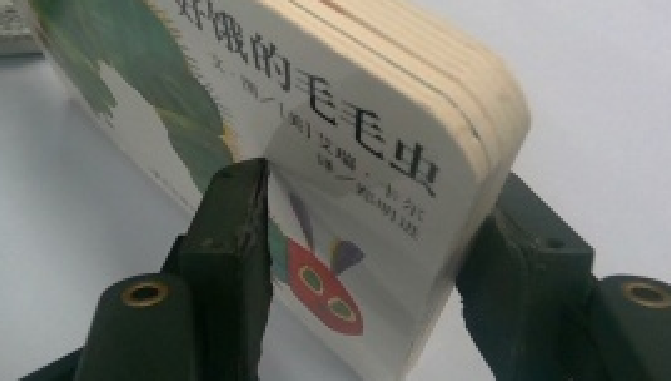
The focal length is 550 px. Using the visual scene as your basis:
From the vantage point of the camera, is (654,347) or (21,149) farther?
(21,149)

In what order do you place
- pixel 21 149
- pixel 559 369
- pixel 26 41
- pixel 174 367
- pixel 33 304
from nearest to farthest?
pixel 174 367
pixel 559 369
pixel 33 304
pixel 21 149
pixel 26 41

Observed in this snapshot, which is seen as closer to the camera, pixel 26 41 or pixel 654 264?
pixel 654 264

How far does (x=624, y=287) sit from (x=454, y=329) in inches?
4.33

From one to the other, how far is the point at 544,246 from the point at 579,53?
0.205 metres

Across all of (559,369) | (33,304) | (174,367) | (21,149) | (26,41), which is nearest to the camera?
(174,367)

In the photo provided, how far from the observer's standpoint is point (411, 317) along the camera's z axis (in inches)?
3.85

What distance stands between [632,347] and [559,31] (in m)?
0.226

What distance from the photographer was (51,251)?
0.191 m

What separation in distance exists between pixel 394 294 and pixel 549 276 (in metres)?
0.029

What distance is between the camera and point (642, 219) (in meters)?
0.201

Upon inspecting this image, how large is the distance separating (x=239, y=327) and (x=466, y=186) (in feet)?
0.116

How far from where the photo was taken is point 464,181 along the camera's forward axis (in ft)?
0.214

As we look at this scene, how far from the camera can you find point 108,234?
19.5cm

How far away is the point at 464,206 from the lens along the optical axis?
0.225ft

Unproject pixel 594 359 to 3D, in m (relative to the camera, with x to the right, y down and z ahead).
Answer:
(0.034, 0.022, 0.073)

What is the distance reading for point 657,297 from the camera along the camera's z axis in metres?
0.071

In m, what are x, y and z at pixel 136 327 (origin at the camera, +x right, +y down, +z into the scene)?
(-0.024, 0.016, 0.064)

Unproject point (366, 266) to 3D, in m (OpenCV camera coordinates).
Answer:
(0.005, 0.013, 0.096)

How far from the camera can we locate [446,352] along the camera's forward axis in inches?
6.85

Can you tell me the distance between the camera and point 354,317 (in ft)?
0.420

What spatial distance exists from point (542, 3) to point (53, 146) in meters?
0.235

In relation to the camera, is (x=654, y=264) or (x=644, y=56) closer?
(x=654, y=264)
